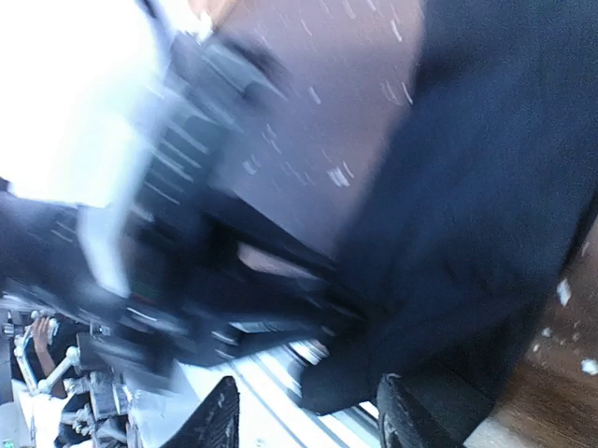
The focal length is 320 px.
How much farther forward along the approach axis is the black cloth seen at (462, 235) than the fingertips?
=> Roughly 5.4 cm.
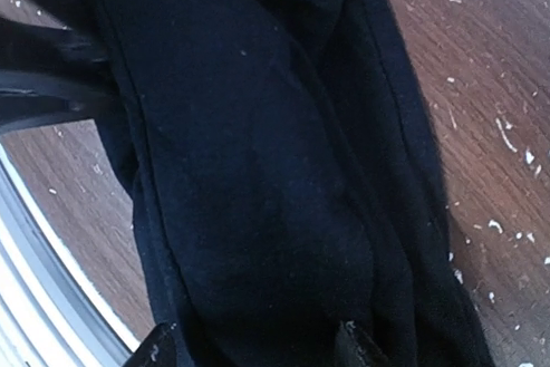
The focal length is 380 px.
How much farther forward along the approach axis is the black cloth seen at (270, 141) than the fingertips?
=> Roughly 1.6 cm.
